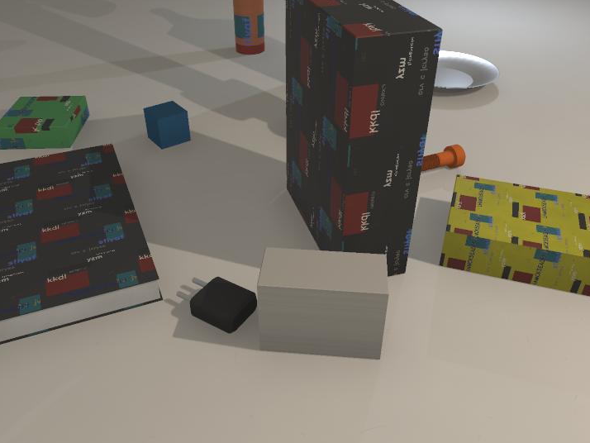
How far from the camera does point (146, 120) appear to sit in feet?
2.175

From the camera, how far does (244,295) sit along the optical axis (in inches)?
16.72

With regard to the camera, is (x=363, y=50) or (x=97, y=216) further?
(x=97, y=216)

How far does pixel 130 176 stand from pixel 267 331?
0.294 meters

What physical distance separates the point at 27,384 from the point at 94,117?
0.433 metres

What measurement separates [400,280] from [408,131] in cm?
13.5

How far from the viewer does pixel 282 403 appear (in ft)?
1.211

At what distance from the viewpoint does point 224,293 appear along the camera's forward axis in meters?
0.426

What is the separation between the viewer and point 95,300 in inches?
16.72

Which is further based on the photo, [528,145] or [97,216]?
[528,145]

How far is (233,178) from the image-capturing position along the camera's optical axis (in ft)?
1.974

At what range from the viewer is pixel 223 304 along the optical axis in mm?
417

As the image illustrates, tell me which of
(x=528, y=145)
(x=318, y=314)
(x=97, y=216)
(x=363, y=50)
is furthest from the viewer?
(x=528, y=145)

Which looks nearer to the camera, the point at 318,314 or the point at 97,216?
the point at 318,314

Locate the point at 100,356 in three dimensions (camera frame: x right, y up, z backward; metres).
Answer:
(-0.140, -0.097, -0.401)

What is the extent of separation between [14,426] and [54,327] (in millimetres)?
84

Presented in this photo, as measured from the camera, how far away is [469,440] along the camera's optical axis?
13.71 inches

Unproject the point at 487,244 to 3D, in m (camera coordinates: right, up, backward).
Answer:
(0.156, -0.019, -0.457)

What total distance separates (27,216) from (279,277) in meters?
0.269

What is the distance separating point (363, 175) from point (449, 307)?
5.13 inches

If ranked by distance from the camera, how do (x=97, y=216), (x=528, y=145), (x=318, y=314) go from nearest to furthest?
(x=318, y=314) < (x=97, y=216) < (x=528, y=145)

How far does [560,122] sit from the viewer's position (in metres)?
0.715

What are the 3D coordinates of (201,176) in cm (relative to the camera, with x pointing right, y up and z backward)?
(-10.2, 4.9, -60.6)
